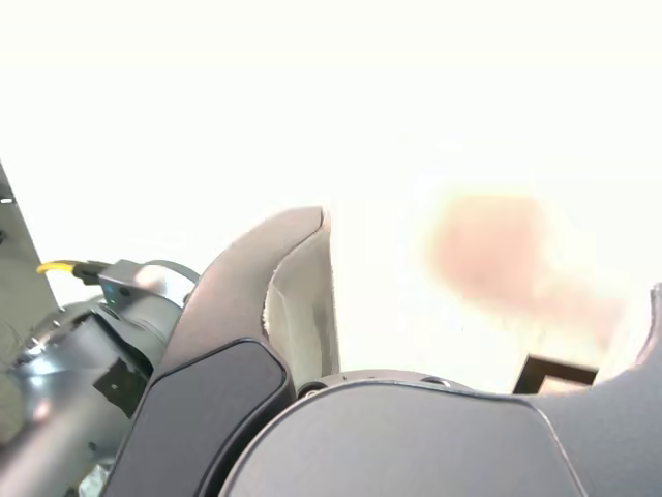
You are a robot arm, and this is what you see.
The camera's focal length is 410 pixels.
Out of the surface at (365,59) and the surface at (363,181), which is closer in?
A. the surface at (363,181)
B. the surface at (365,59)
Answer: B
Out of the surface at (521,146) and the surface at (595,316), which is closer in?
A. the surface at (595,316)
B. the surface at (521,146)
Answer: B
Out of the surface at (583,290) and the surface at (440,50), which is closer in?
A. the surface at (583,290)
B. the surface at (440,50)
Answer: B
